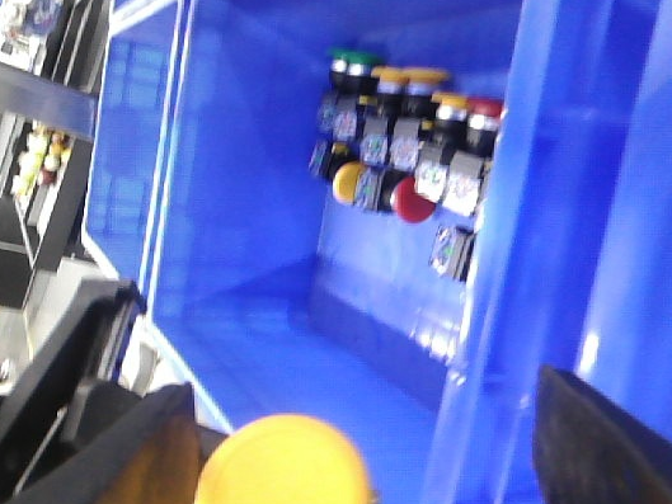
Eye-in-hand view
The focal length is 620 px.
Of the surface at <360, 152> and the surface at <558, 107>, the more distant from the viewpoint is the surface at <360, 152>.
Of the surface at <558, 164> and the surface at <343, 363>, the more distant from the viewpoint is the surface at <343, 363>.
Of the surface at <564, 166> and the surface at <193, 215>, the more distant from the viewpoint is the surface at <193, 215>.
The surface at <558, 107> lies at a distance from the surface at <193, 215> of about seventeen inches.
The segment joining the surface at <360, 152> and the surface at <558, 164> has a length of fifteen inches.
